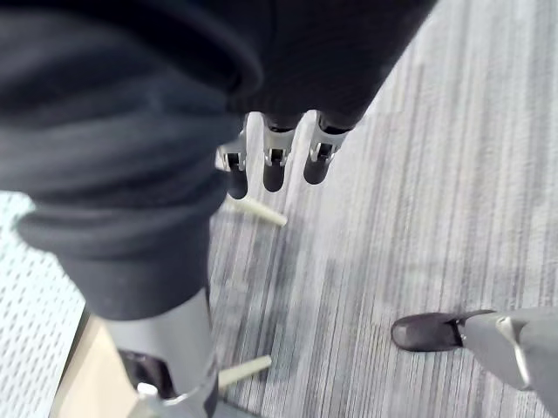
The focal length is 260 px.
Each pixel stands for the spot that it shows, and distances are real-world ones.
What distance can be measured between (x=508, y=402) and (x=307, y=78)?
65.0 centimetres

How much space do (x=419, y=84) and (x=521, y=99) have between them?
19.3 centimetres

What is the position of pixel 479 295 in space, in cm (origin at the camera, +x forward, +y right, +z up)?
(48.3, 38.7, -13.7)

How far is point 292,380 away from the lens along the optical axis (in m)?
0.61

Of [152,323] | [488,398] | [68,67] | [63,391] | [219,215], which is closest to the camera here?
[68,67]

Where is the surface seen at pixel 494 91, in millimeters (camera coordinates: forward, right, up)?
(522, 454, 265)

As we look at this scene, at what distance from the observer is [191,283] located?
6.4cm

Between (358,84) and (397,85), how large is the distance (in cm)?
67.2

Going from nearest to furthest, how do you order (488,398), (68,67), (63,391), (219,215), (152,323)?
(68,67) < (152,323) < (63,391) < (488,398) < (219,215)

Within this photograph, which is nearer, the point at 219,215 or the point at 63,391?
the point at 63,391

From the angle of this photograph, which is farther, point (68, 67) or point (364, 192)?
point (364, 192)

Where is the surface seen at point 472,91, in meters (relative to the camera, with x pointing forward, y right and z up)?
(0.540, 0.422, 0.273)

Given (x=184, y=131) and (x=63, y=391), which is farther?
(x=63, y=391)

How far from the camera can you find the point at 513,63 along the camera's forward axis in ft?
1.69

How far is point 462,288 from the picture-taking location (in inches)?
19.50

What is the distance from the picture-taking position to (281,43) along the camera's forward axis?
0.169 feet

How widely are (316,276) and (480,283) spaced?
1.030 feet

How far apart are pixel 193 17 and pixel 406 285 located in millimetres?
597

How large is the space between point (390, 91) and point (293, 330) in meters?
0.61

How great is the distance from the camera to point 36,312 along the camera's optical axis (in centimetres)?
27.4

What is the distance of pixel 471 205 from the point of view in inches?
20.09

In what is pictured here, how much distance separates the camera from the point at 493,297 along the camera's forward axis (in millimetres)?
474

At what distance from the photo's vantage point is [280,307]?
649 millimetres
